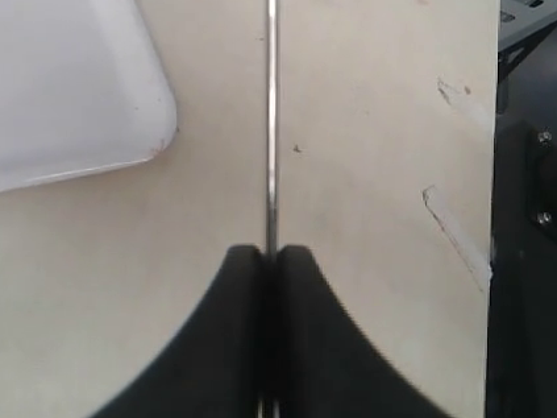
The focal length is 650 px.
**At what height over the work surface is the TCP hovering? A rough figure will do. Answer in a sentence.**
The fingertips are 15 centimetres off the work surface.

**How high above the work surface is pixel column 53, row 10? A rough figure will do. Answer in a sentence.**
Measured up from the work surface, pixel column 53, row 10 is at 0 centimetres.

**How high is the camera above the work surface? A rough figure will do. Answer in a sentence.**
The camera is 25 centimetres above the work surface.

